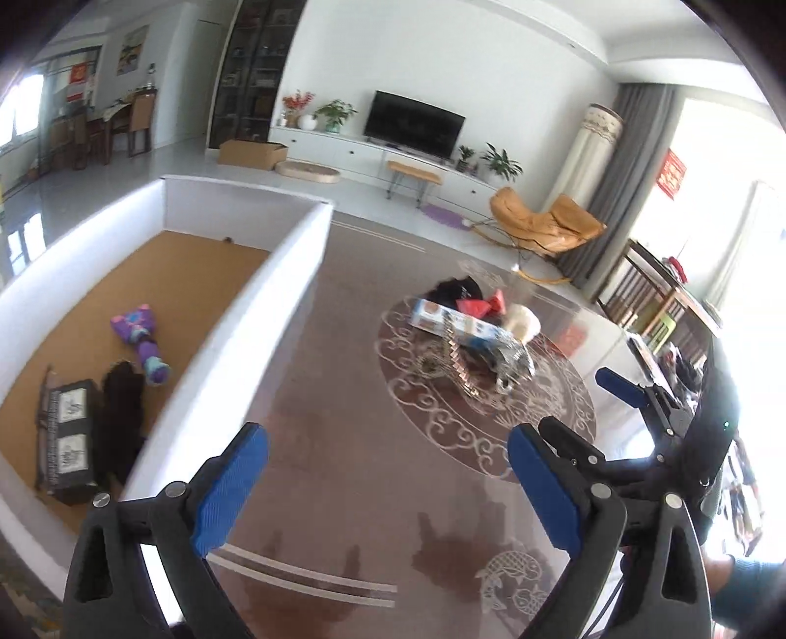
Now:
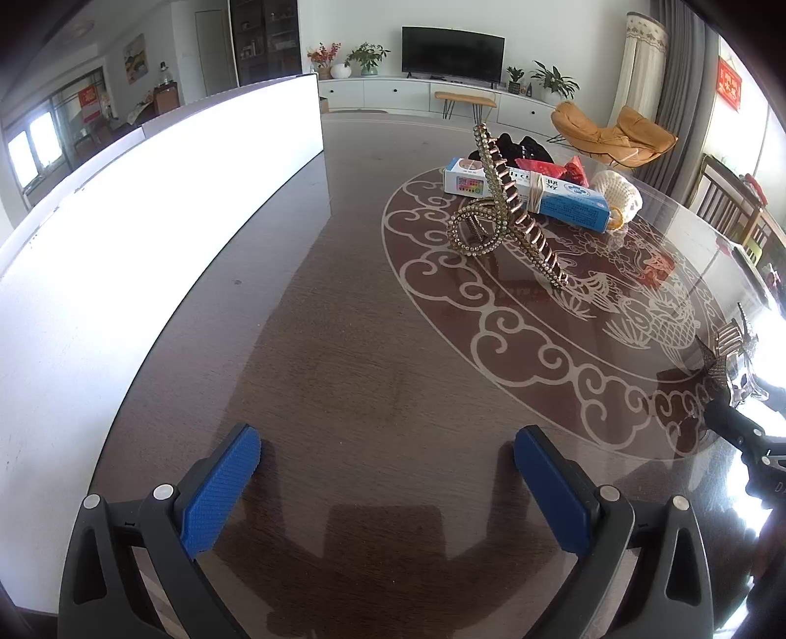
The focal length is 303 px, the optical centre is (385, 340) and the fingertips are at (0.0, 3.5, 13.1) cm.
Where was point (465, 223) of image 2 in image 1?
[424, 359]
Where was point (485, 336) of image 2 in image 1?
[433, 424]
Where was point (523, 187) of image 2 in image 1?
[460, 331]
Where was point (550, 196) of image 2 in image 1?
[477, 338]
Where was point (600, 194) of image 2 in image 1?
[508, 333]
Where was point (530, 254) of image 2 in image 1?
[458, 380]
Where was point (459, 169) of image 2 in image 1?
[422, 312]
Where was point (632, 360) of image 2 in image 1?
[509, 435]
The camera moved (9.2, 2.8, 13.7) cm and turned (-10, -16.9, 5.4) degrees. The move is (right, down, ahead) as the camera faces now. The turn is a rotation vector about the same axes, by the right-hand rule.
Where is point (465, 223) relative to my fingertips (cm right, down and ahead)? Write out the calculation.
Same point in image 1: (424, 359)
Lens distortion: too large to triangulate
Depth by eye: about 20.7 cm
Right of the camera: about 5.9 cm
Down from the camera: about -8.7 cm
From the fingertips = (right, down, depth) - fingertips = (5.9, -8.7, 20.7) - (0.0, 3.5, 13.1) = (5.9, -12.2, 7.6) cm
Between the fingers? no
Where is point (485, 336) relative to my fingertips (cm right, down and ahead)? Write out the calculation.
Same point in image 1: (433, 424)
Lens distortion: small
With the camera's turn undone = (433, 424) rotated by (10, 16.9, -5.4) degrees = (535, 365)
Shift in x = 535 - 485 = 50 px
Pixels from centre = 535 - 385 = 150 px
Depth = (focal length * move right - pixels from centre * move ahead) / shift = (303 * 9.2 - 150 * 13.7) / 50 = (2787.6 - 2055) / 50 = 732.6 / 50 = 14.7 cm
Right of the camera: about 5.0 cm
Down from the camera: about -0.2 cm
From the fingertips = (right, down, depth) - fingertips = (5.0, -0.2, 14.7) - (0.0, 3.5, 13.1) = (5.0, -3.7, 1.6) cm
Between the fingers? no
